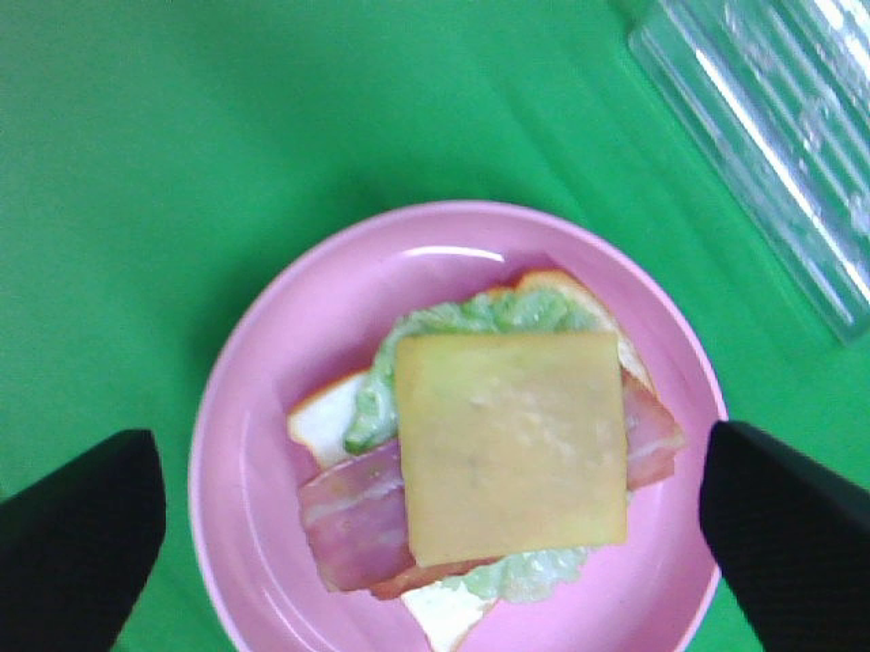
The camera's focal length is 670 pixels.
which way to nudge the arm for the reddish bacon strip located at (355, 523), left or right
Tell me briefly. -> left
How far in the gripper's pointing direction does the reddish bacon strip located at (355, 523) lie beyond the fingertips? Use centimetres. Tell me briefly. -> 9.7 centimeters.
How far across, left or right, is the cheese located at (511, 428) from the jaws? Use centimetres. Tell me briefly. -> Probably 3.1 centimeters right.
